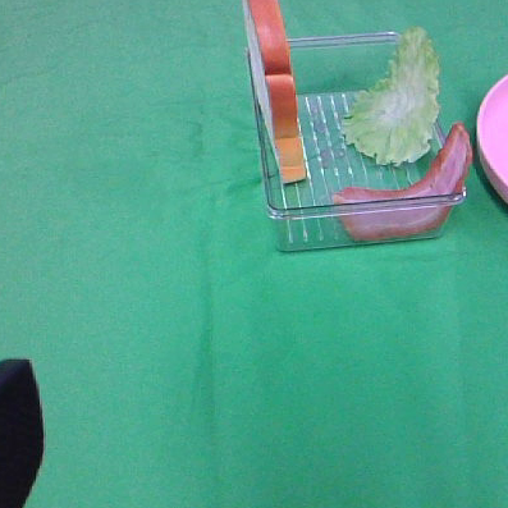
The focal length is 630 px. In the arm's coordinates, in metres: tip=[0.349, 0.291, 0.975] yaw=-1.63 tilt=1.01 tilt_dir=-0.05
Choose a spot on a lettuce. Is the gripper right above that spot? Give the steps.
Lettuce: at (390, 119)
Spot straight below the gripper: below the picture
Offset right in the picture ~ 0.087 m
Offset up in the picture ~ 0.339 m
Picture right, in the arm's axes = (cos(yaw), sin(yaw)) = (cos(-1.63), sin(-1.63)) = (-0.059, -0.998)
Picture up, in the arm's axes = (-sin(yaw), cos(yaw)) = (0.998, -0.059)
Move = offset right * picture right + offset up * picture up = 0.087 * (-0.059, -0.998) + 0.339 * (0.998, -0.059) = (0.333, -0.107) m
Target = tip + move = (0.349, 0.291) + (0.333, -0.107) = (0.682, 0.184) m
Distance to move = sqrt(0.333**2 + (-0.107)**2) = 0.350 m
Lined up (within 0.02 m)? 0.350 >= 0.02, so no
